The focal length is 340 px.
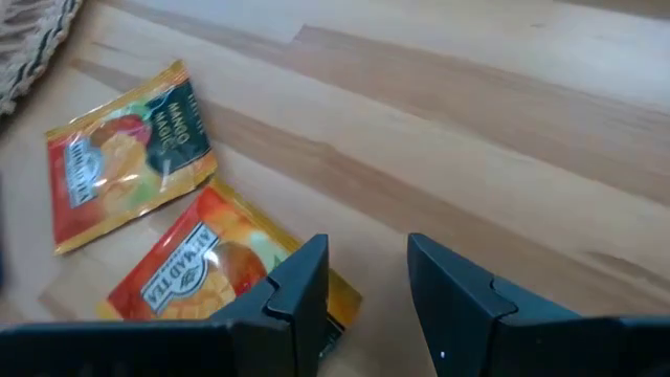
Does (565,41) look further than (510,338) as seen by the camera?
Yes

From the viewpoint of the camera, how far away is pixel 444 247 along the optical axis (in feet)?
0.310

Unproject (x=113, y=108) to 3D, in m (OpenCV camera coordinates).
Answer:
(-0.097, -0.035, 0.143)

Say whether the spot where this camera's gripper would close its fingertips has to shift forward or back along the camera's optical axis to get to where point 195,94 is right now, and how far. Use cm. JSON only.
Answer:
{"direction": "forward", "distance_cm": 3.0}

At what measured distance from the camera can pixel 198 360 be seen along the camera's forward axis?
0.035 metres

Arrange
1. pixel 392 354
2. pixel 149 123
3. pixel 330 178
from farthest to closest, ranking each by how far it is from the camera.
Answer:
pixel 149 123 → pixel 330 178 → pixel 392 354

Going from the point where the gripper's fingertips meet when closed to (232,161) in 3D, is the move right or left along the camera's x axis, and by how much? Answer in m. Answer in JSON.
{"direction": "left", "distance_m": 0.050}

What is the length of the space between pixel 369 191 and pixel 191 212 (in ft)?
0.205

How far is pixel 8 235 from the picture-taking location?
0.132 m

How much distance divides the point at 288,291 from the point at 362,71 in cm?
9.0

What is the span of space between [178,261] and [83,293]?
1.50 inches

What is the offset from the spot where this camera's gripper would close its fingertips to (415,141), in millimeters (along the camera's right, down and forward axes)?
(14, -35, 4)

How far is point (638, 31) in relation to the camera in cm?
11.2

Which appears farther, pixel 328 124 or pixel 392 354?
pixel 328 124

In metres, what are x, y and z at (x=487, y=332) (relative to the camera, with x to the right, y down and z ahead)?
(0.026, 0.025, 0.060)

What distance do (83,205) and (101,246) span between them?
0.020 m

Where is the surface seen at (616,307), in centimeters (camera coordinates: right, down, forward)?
(7.2, 3.0, 8.8)

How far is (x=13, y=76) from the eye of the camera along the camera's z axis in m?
0.164

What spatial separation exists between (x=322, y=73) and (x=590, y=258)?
0.106m

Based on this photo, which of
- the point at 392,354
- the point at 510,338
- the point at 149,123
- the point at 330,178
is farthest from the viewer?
the point at 149,123

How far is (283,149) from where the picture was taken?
0.400 feet

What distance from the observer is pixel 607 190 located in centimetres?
9.8

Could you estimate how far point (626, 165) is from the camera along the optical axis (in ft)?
0.324

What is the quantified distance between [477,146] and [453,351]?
64 millimetres

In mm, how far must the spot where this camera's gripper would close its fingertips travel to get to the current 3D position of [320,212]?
21

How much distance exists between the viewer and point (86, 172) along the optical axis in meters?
0.134

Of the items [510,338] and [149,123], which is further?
[149,123]
